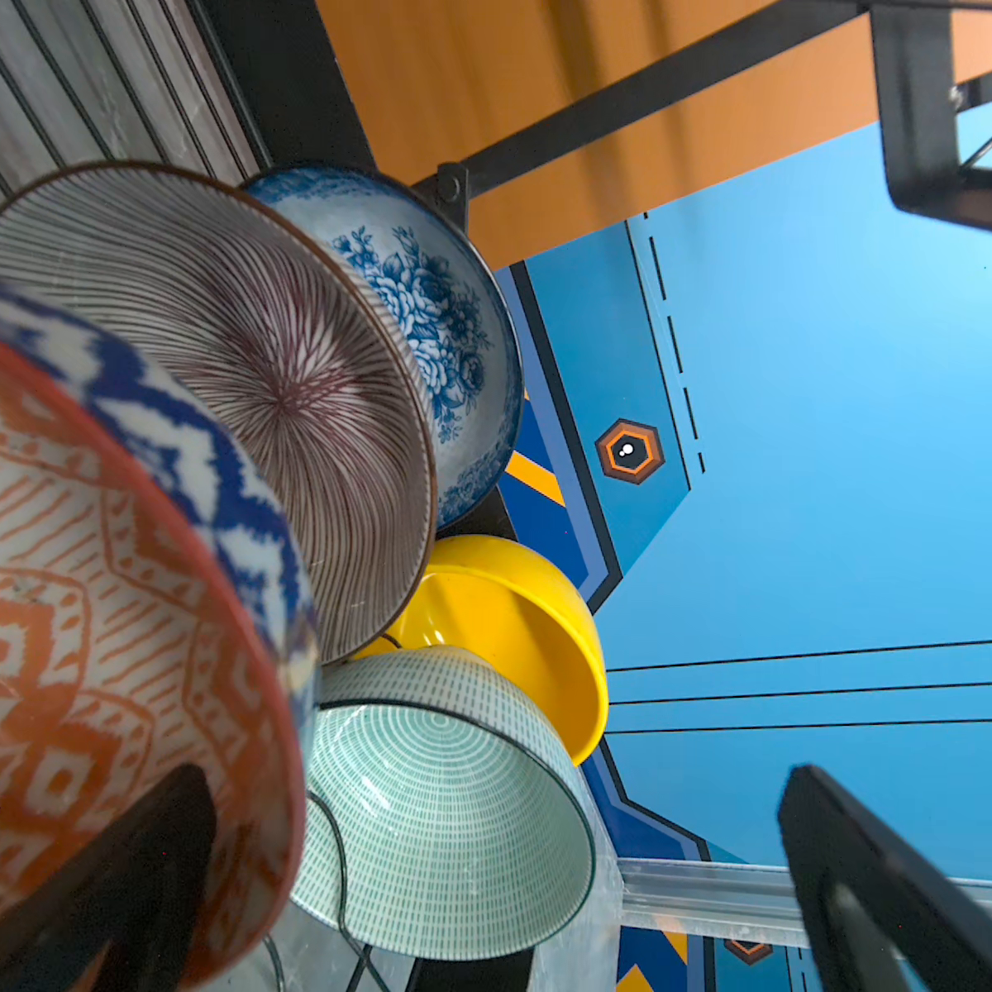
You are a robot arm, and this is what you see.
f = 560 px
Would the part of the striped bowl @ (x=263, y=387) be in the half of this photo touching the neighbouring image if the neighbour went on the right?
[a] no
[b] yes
[a]
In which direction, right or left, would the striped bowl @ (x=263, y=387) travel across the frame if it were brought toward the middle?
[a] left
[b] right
[b]
